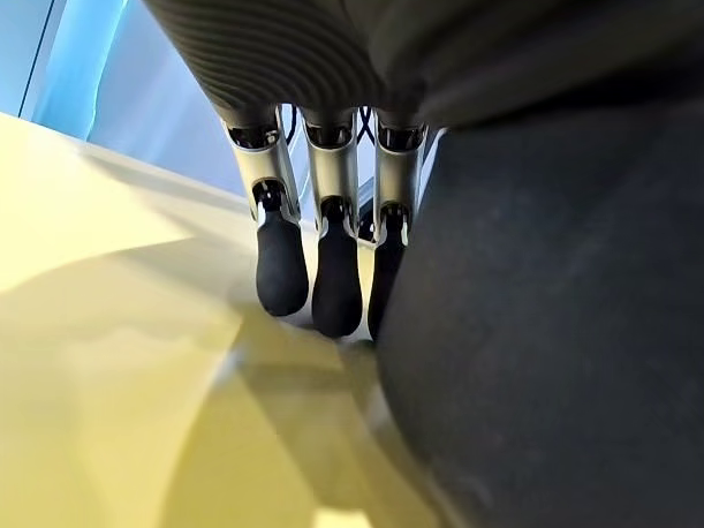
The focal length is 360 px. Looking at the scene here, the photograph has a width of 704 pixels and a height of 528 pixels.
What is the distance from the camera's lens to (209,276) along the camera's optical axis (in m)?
0.117

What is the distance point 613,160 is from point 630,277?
1.7 centimetres

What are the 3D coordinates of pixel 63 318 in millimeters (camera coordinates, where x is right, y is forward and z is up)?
(-56, 71, -11)

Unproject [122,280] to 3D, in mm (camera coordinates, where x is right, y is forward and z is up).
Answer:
(-58, 92, -4)

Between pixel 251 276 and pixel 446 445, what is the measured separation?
0.091 metres

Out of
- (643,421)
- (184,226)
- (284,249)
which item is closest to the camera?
(643,421)

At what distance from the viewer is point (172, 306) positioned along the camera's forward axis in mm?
91

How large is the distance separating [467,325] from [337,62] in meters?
0.055

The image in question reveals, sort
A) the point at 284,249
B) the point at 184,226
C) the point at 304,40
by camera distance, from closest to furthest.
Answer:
1. the point at 304,40
2. the point at 284,249
3. the point at 184,226

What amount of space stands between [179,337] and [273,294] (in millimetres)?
32

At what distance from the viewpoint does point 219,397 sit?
6.8 centimetres

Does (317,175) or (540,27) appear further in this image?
(317,175)

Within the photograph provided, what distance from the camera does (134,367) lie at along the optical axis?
0.217 ft

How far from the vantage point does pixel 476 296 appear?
65 millimetres

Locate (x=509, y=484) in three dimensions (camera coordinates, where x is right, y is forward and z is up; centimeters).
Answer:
(2.6, 5.7, -3.6)

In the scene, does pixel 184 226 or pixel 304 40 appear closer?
pixel 304 40

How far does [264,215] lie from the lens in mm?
115

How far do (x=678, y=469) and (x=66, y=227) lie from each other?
145mm

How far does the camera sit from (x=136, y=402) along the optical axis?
0.194 feet

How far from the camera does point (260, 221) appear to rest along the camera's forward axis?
115 mm

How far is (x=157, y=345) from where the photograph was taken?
7.4cm

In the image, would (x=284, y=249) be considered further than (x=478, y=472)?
Yes

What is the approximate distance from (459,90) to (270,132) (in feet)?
0.210
